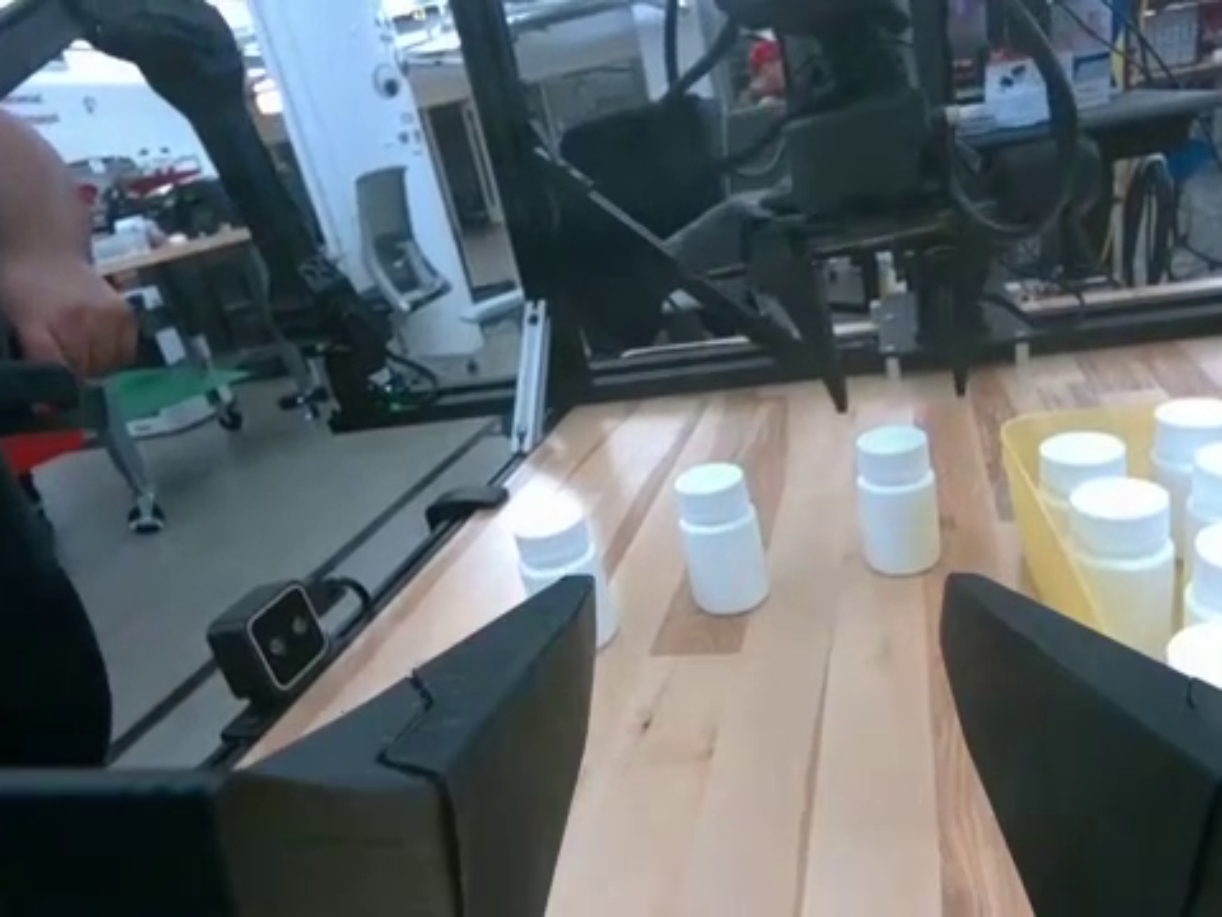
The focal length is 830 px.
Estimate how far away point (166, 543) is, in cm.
267.4
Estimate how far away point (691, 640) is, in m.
0.41
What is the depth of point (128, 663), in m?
1.98
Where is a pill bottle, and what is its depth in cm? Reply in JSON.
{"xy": [1116, 505], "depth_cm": 31.5}
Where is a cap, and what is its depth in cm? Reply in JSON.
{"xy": [1083, 457], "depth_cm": 35.8}
